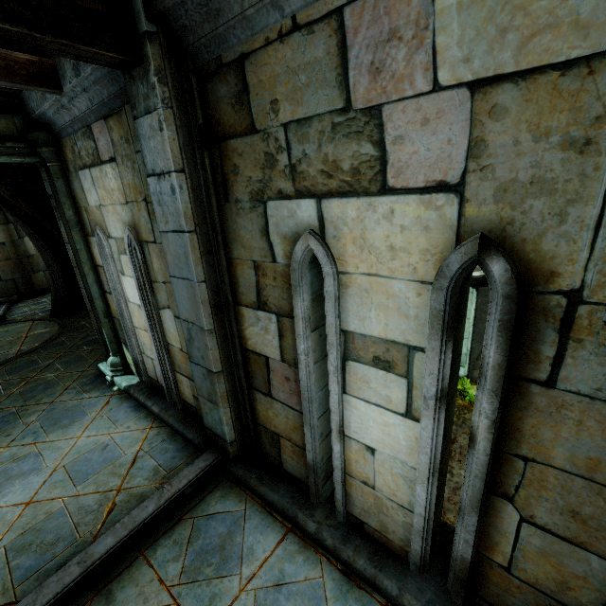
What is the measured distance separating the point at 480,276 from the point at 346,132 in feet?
38.5

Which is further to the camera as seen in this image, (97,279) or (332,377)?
(97,279)

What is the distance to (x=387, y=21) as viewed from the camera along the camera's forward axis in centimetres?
135

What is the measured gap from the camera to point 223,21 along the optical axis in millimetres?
1830

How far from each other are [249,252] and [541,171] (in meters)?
1.83

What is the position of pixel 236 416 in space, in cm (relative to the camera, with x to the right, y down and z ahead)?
(-72, 122, 326)

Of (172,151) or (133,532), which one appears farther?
(133,532)

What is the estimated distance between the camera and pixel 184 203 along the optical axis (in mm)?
2463

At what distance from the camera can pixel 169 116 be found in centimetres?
226

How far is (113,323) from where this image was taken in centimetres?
515

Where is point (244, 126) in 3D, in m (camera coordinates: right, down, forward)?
(-0.39, -1.19, 2.04)

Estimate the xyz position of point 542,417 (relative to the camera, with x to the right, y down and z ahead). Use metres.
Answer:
(1.16, 0.55, 1.46)

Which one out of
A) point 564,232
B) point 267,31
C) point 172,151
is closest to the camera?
point 564,232

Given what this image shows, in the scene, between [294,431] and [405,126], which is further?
[294,431]

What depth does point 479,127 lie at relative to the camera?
1.27 metres

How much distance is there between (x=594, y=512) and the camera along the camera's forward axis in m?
1.45

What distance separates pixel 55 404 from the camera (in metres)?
4.89

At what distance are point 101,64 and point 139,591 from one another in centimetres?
405

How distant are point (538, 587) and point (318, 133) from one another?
2913 mm

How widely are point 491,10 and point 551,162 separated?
0.61m

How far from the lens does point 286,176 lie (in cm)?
196

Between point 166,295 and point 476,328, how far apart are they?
12.6m

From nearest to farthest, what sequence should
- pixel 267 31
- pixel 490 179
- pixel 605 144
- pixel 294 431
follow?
pixel 605 144
pixel 490 179
pixel 267 31
pixel 294 431
